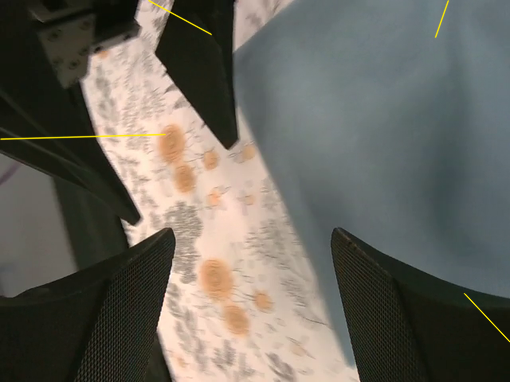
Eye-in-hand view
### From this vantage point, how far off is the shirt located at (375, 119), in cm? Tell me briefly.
Approximately 21.5 cm.

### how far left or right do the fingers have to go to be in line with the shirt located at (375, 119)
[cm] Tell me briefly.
Something like 8.4 cm right.

